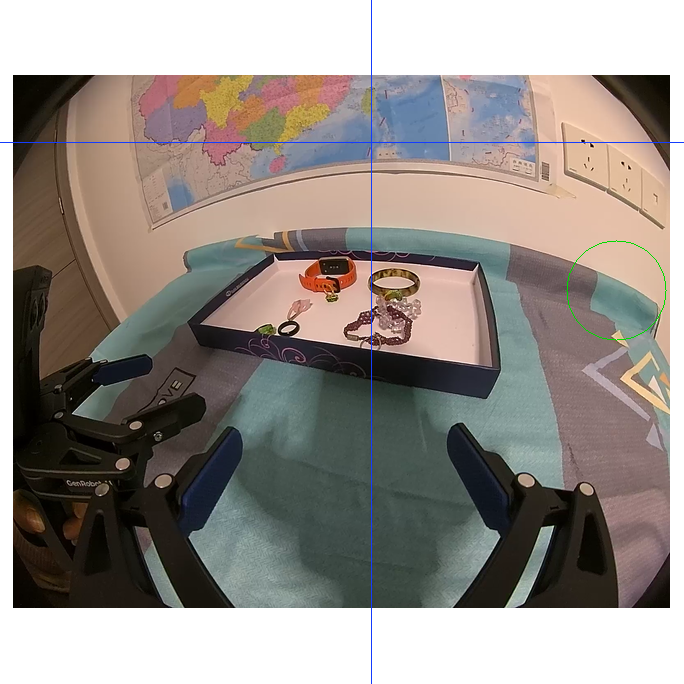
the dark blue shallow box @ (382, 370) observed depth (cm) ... 17.9
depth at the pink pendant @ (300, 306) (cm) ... 26.7
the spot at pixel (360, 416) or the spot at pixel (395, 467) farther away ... spot at pixel (360, 416)
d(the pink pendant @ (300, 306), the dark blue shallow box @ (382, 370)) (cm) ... 13.2
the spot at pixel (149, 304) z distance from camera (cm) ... 40.1
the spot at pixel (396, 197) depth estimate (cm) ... 31.4
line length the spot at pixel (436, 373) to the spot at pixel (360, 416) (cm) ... 6.0
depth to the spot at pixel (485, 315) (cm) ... 20.7
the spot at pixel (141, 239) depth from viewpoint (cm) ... 56.8
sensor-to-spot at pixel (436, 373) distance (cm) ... 16.3
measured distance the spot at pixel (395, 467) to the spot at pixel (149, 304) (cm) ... 53.8
